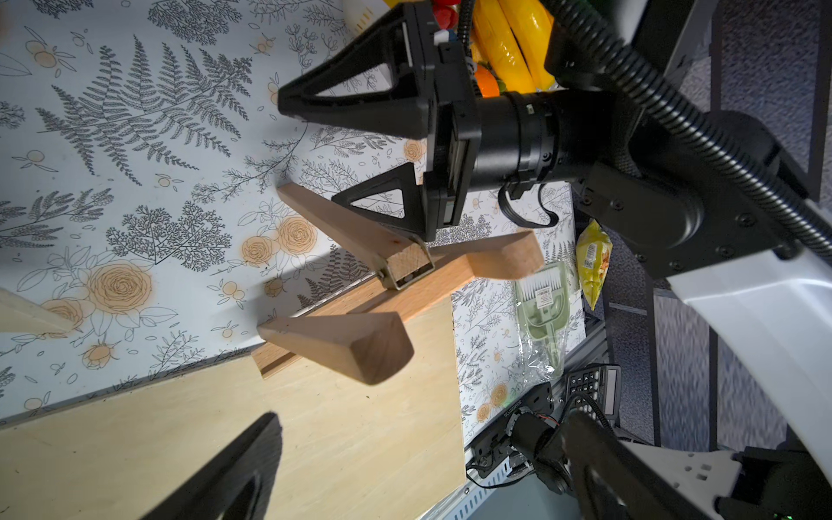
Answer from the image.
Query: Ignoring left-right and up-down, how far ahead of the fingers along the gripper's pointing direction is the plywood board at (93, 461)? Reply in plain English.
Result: Still 8 centimetres.
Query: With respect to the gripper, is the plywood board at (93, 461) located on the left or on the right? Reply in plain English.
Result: left
